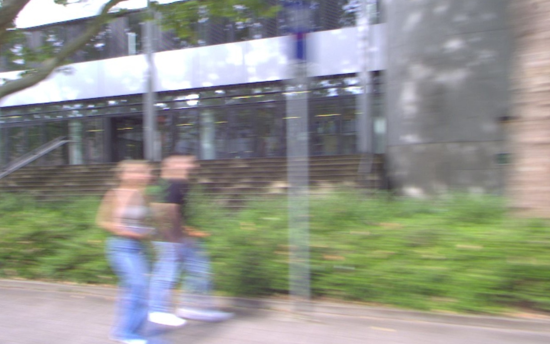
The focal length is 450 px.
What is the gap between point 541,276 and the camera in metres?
4.15

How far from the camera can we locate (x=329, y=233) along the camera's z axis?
609cm

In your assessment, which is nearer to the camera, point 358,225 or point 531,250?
point 531,250

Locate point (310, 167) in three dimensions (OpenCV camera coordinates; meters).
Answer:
(1.04, -0.11, 13.30)

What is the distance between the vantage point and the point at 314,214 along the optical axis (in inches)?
260

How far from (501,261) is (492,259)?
3.9 inches

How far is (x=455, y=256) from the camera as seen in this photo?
192 inches

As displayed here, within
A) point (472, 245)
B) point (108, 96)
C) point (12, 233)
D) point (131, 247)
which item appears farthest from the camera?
point (108, 96)

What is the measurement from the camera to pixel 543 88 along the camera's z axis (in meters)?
4.74

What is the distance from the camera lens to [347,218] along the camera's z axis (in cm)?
631

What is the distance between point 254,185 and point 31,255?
7.02 meters

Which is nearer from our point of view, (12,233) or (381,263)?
(381,263)

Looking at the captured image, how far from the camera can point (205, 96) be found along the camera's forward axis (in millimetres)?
20573

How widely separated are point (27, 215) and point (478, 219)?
7143 millimetres

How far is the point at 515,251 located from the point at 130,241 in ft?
12.2

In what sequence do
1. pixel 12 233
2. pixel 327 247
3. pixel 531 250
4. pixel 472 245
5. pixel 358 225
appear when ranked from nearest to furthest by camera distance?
1. pixel 531 250
2. pixel 472 245
3. pixel 327 247
4. pixel 358 225
5. pixel 12 233

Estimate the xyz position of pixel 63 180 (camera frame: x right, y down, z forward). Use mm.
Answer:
(-7290, 276, 15049)

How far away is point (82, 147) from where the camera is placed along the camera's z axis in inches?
893

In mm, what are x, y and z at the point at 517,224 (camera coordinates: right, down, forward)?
(2675, 556, 5063)

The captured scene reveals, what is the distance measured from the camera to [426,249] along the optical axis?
17.0ft

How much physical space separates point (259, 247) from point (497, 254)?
9.16 ft

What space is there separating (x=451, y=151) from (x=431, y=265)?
783 centimetres
